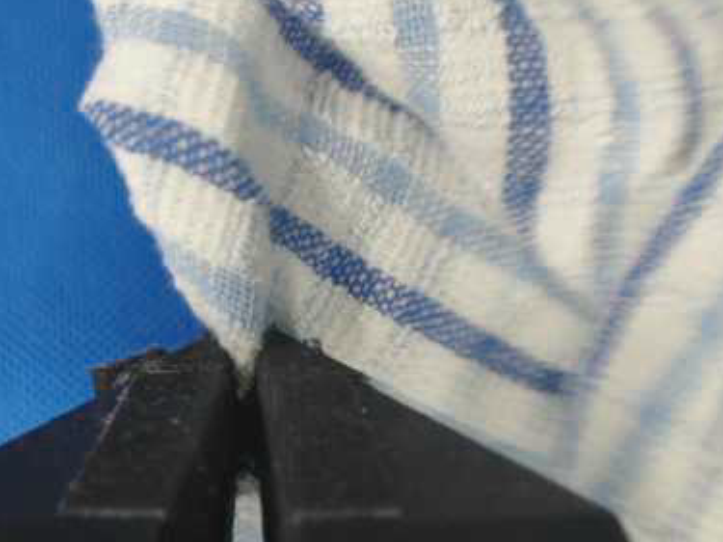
the surface at column 519, row 66 range from camera - 18.0 cm.
depth of the surface at column 691, row 272 - 18.4 cm.
camera depth of the surface at column 51, row 114 - 18.7 cm.
the surface at column 691, row 272 / the surface at column 432, row 91 distance - 4.5 cm.
camera depth of the surface at column 432, row 91 - 17.9 cm.
lens-to-surface at column 313, row 213 distance - 17.6 cm.
